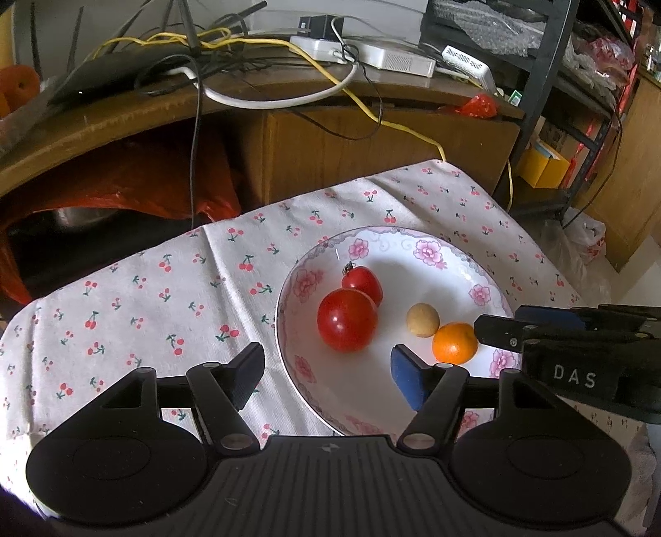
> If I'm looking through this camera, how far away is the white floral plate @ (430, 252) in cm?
The estimated depth of the white floral plate @ (430, 252) from the camera is 25.7 centimeters.
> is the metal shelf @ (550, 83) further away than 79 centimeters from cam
no
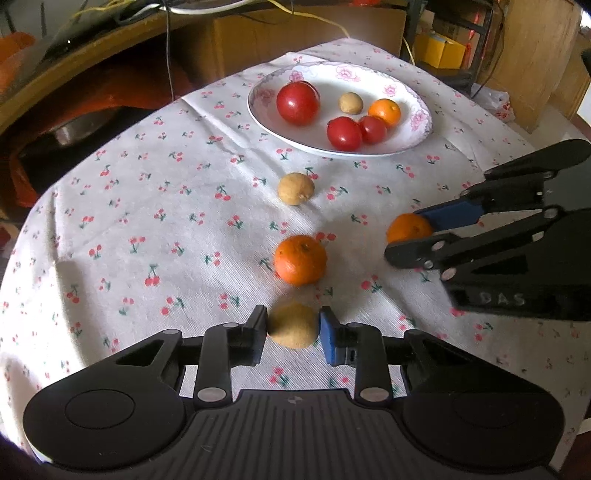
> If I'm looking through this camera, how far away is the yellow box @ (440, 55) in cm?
The estimated depth of the yellow box @ (440, 55) from the camera is 69.8 centimeters.
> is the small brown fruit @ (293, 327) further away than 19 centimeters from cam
no
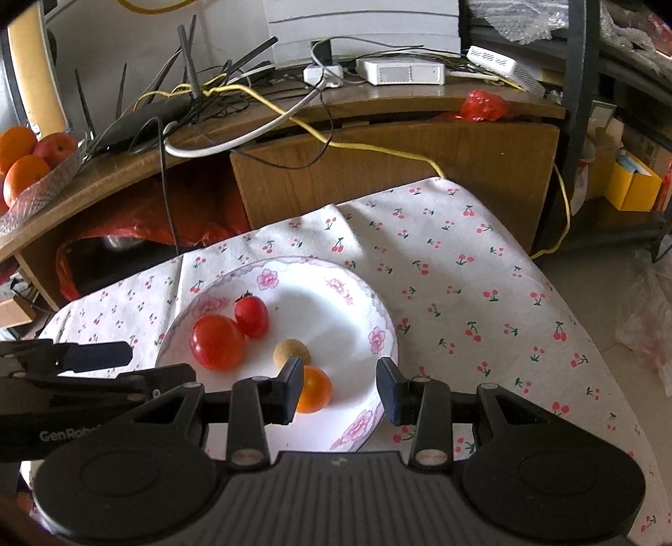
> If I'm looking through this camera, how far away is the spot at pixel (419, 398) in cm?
The estimated depth of the spot at pixel (419, 398) from the camera is 9.6 centimeters.
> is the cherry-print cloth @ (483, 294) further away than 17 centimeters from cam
yes
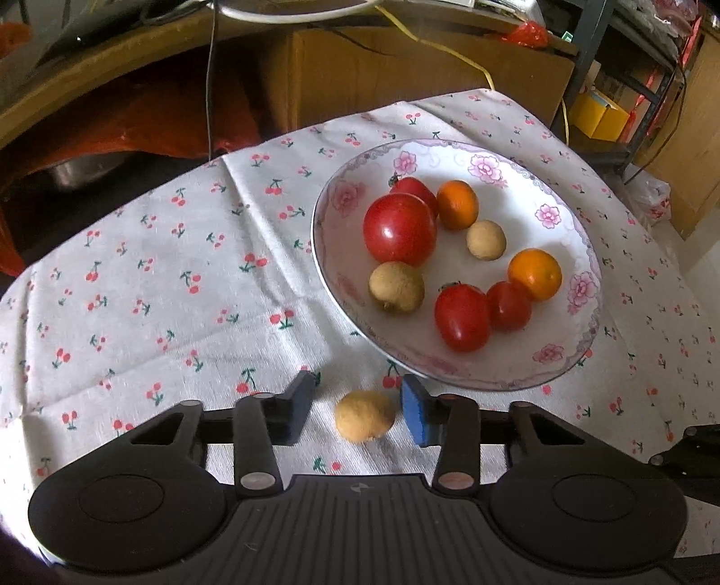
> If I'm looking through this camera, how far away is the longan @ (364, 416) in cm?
The estimated depth of the longan @ (364, 416) from the camera is 14.1 centimeters.
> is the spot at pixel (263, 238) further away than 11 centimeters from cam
yes
